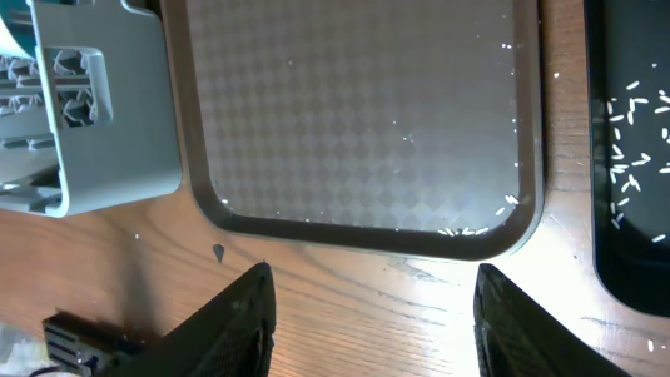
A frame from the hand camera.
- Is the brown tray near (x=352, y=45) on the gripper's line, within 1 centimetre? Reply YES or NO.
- NO
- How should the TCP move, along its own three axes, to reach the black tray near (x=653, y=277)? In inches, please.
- 6.0 inches right, then 3.2 inches down, then 3.9 inches forward
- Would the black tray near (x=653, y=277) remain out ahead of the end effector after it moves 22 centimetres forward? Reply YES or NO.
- NO
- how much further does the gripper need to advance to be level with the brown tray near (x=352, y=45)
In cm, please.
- 21.6 centimetres
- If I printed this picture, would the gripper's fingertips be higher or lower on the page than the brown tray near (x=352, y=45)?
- lower
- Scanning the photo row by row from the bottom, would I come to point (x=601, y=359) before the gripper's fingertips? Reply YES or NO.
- YES
